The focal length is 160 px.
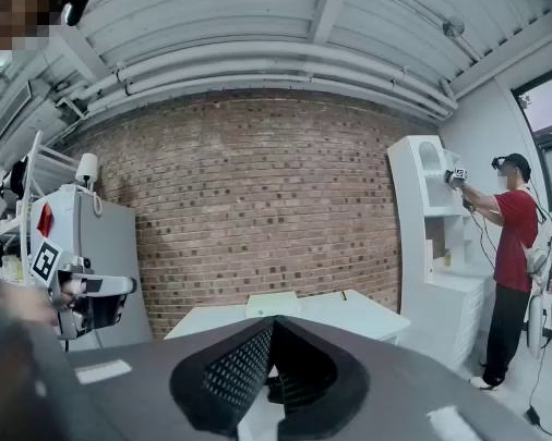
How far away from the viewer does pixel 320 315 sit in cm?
82.2

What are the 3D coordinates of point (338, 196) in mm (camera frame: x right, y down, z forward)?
(491, -194, 1248)

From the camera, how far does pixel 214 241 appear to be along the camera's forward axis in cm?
111.3

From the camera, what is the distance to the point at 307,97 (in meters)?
1.325

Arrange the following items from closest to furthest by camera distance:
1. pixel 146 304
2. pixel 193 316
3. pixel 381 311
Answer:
pixel 381 311, pixel 193 316, pixel 146 304

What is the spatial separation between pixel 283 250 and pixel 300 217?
277 millimetres

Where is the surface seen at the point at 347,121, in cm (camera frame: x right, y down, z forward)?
(64.3, -92.3, 134.1)

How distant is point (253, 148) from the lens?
121.4cm

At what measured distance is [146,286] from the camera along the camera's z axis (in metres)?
1.014

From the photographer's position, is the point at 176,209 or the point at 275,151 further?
the point at 275,151

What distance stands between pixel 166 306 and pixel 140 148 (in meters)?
1.293

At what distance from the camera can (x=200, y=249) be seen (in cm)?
109.5

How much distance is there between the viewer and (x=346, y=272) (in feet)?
3.913

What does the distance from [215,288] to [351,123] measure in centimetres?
180.1

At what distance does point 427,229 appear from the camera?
98.6cm

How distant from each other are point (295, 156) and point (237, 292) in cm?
110.5

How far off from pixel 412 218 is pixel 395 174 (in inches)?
16.16

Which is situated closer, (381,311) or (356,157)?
(381,311)

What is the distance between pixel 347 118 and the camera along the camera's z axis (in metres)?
1.347

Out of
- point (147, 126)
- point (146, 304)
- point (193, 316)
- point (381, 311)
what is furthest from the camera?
point (147, 126)

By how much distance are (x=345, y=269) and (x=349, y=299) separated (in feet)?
0.899

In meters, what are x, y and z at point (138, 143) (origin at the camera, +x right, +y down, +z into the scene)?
(-1.164, -0.683, 1.119)

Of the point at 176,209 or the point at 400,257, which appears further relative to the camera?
the point at 400,257
